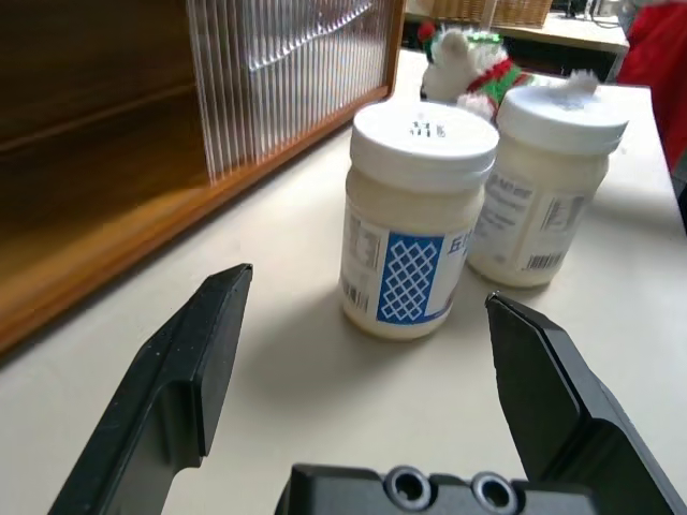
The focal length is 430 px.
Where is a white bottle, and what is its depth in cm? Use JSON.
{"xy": [421, 155], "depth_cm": 15.6}
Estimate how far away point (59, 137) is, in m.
0.347
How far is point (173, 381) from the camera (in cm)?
6.8
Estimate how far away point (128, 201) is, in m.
0.267
